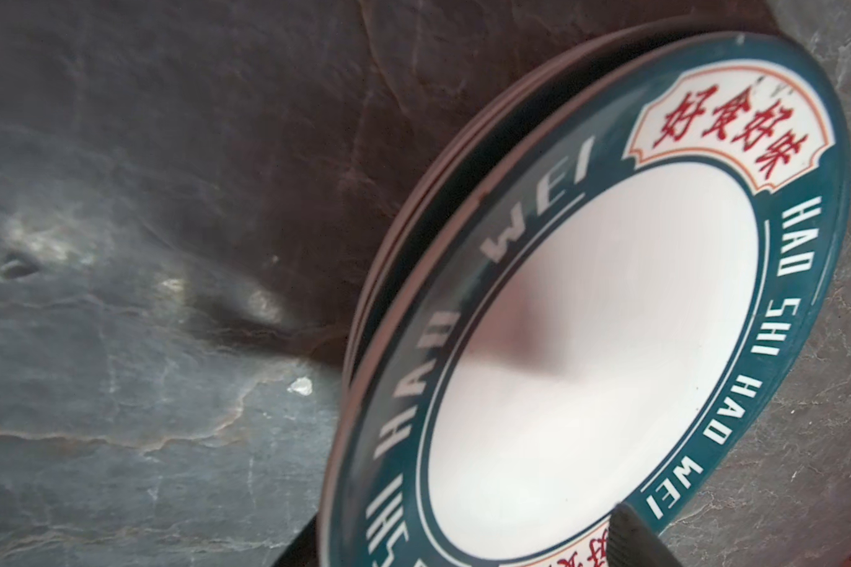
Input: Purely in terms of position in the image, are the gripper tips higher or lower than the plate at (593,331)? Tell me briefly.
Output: In the image, the gripper tips appear lower than the plate at (593,331).
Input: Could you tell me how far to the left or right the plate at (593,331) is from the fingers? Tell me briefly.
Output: Maybe 1.4 inches right.
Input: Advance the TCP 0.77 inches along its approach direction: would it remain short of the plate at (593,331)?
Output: yes
